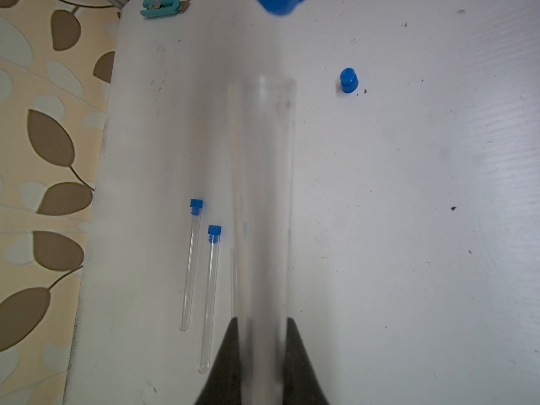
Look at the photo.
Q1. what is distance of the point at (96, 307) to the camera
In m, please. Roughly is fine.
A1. About 0.41m.

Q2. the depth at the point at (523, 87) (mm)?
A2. 171mm, roughly.

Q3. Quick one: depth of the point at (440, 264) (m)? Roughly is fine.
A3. Close to 0.18m.

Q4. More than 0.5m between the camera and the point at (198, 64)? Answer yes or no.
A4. no

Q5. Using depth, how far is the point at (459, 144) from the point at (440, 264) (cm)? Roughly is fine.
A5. 9cm

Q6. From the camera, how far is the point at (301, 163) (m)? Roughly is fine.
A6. The camera is 0.25m from the point at (301, 163).

